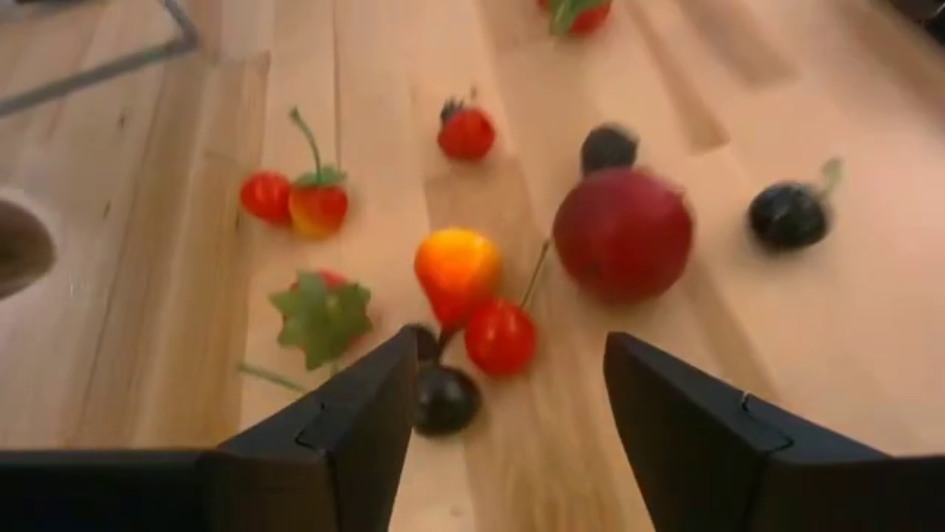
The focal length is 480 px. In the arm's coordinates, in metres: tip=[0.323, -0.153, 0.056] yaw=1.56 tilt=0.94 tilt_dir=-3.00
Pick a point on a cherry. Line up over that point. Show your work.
Cherry: pixel (502, 339)
Spot straight below the gripper: (547, 428)
Error right in the picture: about -0.011 m
Error up in the picture: about 0.025 m
Picture right, in the arm's axes = (cos(yaw), sin(yaw)) = (cos(1.56), sin(1.56)) = (0.011, 1.000)
Picture up, in the arm's axes = (-sin(yaw), cos(yaw)) = (-1.000, 0.011)
Move = error right * picture right + error up * picture up = -0.011 * (0.011, 1.000) + 0.025 * (-1.000, 0.011) = (-0.025, -0.011) m
Goal = tip + move = (0.323, -0.153) + (-0.025, -0.011) = (0.298, -0.164) m
Length of the move = sqrt((-0.025)^2 + (-0.011)^2) = 0.027 m
Lined up to begin with (within 0.02 m)? 0.027 >= 0.02, so no
